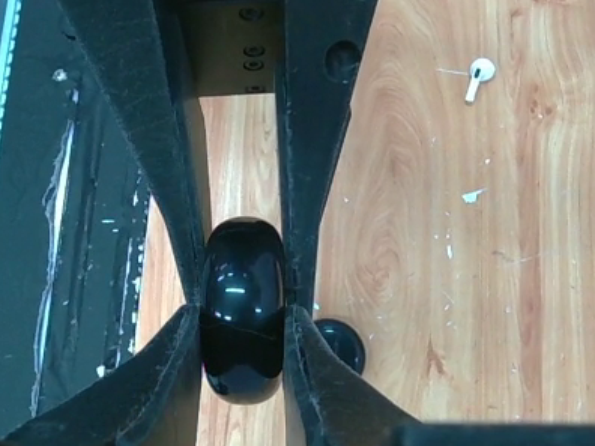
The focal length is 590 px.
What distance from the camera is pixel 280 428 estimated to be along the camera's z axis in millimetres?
380

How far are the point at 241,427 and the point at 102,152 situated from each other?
0.716ft

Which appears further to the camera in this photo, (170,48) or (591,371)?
(591,371)

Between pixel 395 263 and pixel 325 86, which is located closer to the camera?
pixel 325 86

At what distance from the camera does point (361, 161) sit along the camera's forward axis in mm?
419

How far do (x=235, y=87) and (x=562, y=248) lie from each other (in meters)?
0.303

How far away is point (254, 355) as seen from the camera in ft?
0.457

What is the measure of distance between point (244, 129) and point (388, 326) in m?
0.172

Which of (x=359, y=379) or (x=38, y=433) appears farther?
(x=359, y=379)

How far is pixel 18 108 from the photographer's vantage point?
42.8 centimetres

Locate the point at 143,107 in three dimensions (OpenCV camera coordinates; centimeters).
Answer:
(-3.5, -2.6, 13.1)

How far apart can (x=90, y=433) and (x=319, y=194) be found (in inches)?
3.44

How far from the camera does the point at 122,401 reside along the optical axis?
0.277ft

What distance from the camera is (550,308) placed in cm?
39.5

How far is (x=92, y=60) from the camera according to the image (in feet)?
0.406

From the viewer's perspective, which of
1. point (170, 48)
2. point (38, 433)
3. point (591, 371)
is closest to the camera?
point (38, 433)

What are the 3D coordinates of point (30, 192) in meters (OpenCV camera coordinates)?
(-0.193, -0.022, 0.414)

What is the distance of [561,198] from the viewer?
0.411 meters

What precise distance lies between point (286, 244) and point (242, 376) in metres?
0.035

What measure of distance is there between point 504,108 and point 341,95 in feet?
1.069

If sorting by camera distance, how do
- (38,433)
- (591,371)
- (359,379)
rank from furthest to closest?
(591,371)
(359,379)
(38,433)

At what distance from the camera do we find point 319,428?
0.075 m

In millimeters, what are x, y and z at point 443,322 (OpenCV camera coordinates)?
(98, 67, 394)
